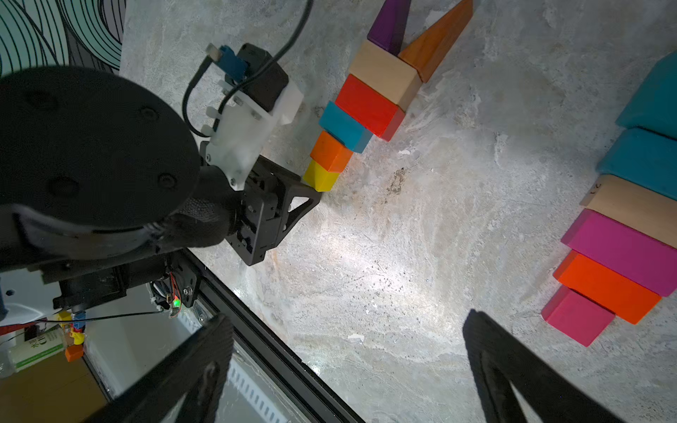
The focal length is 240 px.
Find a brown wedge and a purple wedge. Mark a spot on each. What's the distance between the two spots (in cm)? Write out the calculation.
Brown wedge: pixel (435, 36), depth ≈ 19.8 cm
Purple wedge: pixel (388, 22), depth ≈ 21.2 cm
Gap in the image plane ≈ 4.3 cm
Depth gap = 21.2 − 19.8 = 1.4 cm
Straight-line distance = √(gap in the image plane² + depth gap²) = √(4.3² + 1.4²) = 4.5 cm
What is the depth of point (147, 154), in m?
0.107
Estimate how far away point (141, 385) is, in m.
0.061
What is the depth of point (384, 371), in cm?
25.8
